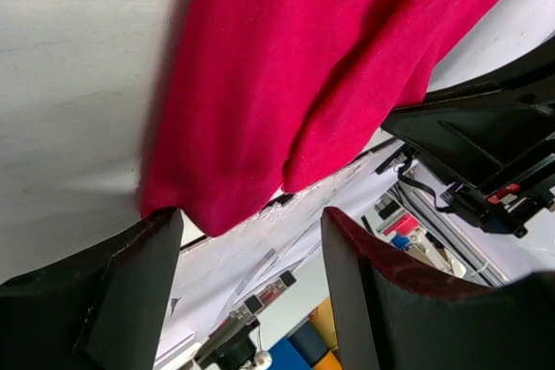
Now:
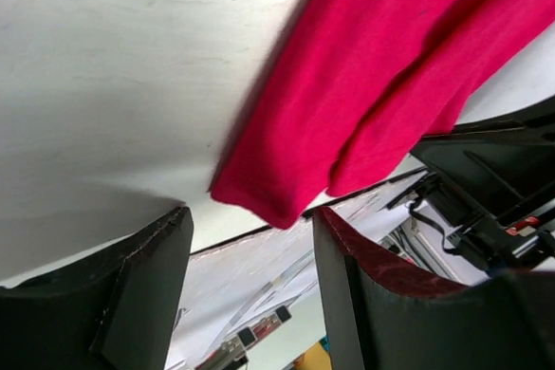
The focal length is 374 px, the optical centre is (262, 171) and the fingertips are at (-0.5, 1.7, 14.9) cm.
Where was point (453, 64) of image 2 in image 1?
[404, 41]
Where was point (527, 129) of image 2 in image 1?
[504, 92]
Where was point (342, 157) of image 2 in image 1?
[294, 154]
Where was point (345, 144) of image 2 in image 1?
[295, 140]
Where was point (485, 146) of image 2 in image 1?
[459, 114]
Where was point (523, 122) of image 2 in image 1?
[500, 84]
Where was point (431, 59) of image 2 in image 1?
[375, 43]
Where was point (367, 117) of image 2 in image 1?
[313, 110]
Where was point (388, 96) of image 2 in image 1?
[333, 86]
